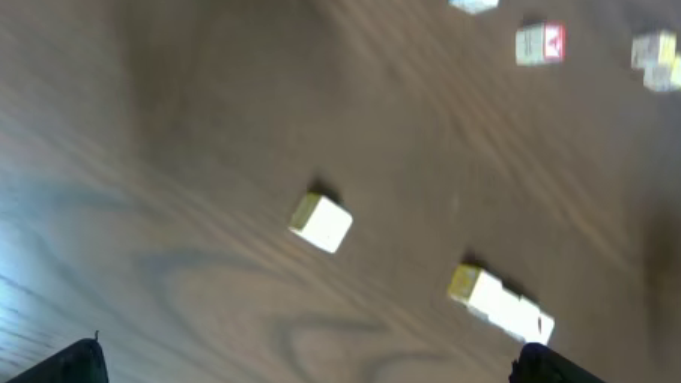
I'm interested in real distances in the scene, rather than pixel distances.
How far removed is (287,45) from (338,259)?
0.169m

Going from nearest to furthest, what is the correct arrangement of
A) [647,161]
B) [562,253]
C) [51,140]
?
[51,140]
[562,253]
[647,161]

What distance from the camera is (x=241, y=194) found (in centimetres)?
34.7

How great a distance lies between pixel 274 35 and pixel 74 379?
306 millimetres

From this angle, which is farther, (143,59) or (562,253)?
(562,253)

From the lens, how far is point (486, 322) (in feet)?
1.592

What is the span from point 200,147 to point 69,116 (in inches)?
3.26

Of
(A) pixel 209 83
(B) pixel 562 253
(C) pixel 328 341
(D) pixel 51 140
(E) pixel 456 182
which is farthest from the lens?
(B) pixel 562 253

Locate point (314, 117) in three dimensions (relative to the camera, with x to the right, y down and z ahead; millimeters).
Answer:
(-20, -56, 372)

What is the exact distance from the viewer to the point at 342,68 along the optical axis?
1.248 ft

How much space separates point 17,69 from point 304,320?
259 millimetres

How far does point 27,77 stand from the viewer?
27.4 centimetres

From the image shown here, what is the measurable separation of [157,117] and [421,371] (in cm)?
31.8

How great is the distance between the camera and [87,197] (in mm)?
295

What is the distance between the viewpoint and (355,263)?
40.1 centimetres

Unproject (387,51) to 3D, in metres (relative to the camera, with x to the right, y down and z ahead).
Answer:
(0.037, -0.113, 0.400)

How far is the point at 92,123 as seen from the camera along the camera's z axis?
0.963 feet

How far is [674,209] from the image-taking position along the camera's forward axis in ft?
2.095

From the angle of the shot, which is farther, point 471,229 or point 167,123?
point 471,229

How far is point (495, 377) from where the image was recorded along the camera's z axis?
19.62 inches

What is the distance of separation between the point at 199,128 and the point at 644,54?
19.50 inches

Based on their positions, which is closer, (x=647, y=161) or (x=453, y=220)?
(x=453, y=220)

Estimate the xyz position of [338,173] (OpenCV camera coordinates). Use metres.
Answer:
(-0.002, -0.014, 0.386)
